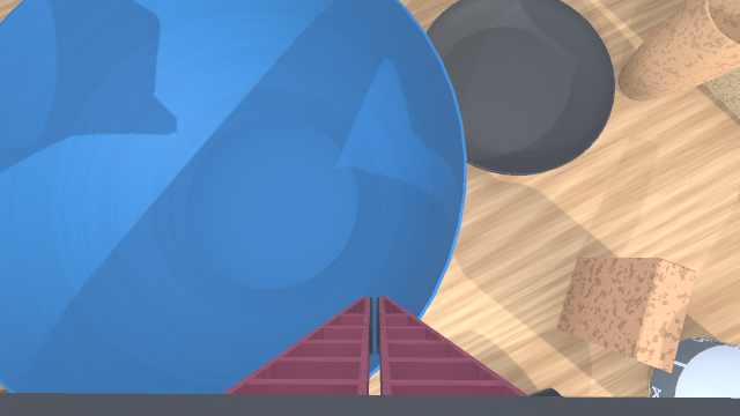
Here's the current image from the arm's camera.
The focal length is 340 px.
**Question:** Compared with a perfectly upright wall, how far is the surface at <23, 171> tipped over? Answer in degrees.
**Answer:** roughly 10 degrees

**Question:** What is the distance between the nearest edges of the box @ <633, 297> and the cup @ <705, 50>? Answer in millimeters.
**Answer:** roughly 119 millimeters

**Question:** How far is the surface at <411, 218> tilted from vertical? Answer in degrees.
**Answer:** roughly 29 degrees

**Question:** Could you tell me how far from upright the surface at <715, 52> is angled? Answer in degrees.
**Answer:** roughly 0 degrees

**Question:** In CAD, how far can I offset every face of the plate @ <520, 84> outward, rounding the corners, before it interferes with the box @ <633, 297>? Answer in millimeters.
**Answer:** roughly 62 millimeters

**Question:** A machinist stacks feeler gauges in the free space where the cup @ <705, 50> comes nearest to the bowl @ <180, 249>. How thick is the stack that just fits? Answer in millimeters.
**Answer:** roughly 154 millimeters

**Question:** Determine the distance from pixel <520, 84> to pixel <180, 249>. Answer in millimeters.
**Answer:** roughly 271 millimeters

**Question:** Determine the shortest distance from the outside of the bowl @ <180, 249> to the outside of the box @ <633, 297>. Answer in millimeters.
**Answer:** roughly 107 millimeters

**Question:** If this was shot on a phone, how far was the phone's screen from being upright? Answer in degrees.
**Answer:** roughly 82 degrees

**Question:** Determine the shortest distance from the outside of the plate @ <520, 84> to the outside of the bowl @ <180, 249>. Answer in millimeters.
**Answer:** roughly 32 millimeters

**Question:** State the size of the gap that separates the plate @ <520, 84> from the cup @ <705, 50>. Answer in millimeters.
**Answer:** roughly 12 millimeters

